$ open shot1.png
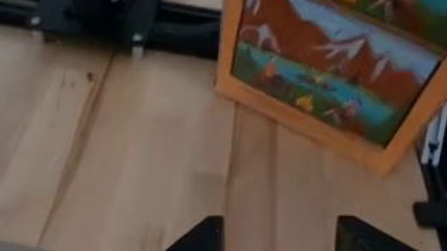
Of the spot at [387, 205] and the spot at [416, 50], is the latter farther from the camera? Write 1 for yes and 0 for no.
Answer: 0
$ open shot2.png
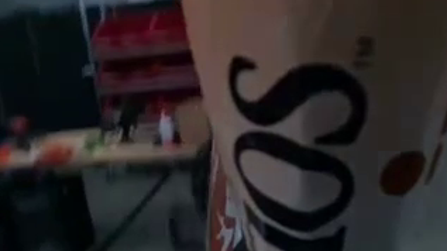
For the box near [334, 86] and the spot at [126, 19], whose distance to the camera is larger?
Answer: The spot at [126, 19].
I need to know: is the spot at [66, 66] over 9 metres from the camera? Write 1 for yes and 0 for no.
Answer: 0
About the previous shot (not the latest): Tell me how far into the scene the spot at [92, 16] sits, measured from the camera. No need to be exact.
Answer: Approximately 0.50 metres.
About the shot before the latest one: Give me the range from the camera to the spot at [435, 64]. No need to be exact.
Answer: Approximately 0.33 metres.
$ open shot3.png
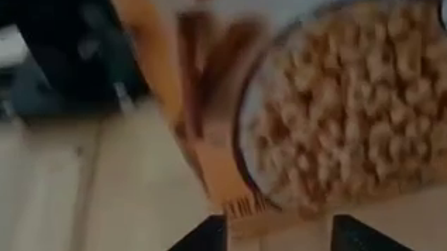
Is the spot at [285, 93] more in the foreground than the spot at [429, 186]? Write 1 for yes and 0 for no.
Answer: 1
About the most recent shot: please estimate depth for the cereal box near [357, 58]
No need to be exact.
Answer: Approximately 0.24 metres.
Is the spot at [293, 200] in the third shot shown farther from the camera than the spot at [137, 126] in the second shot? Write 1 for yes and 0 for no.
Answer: 0
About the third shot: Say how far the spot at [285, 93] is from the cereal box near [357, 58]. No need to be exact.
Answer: Approximately 0.04 metres.
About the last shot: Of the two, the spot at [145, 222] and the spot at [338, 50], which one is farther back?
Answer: The spot at [145, 222].
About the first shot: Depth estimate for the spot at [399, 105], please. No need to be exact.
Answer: Approximately 0.37 metres.
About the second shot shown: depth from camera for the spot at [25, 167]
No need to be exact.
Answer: Approximately 2.78 metres.
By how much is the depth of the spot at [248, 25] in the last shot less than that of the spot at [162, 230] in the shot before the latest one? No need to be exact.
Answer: 2.89 metres.
